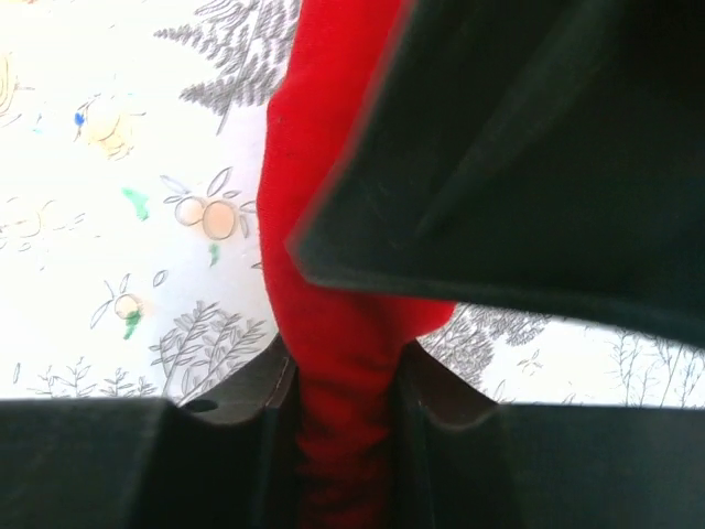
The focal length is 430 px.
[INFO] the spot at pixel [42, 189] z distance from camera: 13.5 centimetres
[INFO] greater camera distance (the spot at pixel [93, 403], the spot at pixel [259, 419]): the spot at pixel [259, 419]
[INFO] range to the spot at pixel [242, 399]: 7.8 centimetres
